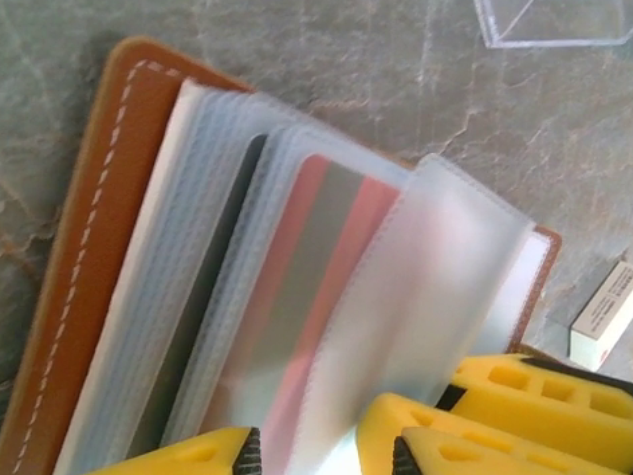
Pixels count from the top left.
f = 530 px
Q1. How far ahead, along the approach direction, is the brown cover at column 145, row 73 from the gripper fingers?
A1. ~1.0 centimetres.

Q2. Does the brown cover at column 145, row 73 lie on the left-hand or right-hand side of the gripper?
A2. Left.

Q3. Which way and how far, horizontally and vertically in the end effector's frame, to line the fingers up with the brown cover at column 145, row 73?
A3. Left: 2.7 centimetres, then up: 6.3 centimetres.

